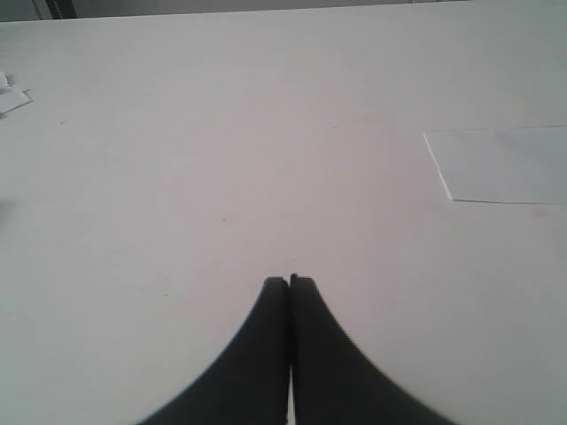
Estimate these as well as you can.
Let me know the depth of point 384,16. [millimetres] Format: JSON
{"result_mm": 735}
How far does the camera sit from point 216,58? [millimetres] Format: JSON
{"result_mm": 626}
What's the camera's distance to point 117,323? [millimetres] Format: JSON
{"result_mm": 293}
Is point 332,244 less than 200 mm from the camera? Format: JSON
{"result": false}
